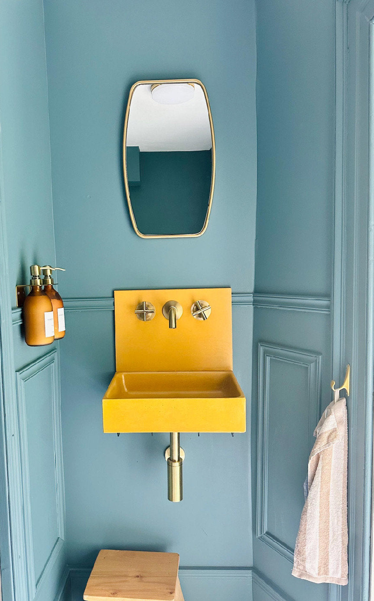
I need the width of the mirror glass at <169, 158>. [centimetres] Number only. 29.0
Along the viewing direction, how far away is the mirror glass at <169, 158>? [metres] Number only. 1.516
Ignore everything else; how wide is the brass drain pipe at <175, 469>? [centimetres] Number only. 4.3
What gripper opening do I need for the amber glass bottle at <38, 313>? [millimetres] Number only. 75
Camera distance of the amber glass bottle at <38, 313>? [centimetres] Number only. 123.1
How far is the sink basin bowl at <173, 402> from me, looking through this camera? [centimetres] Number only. 130.4
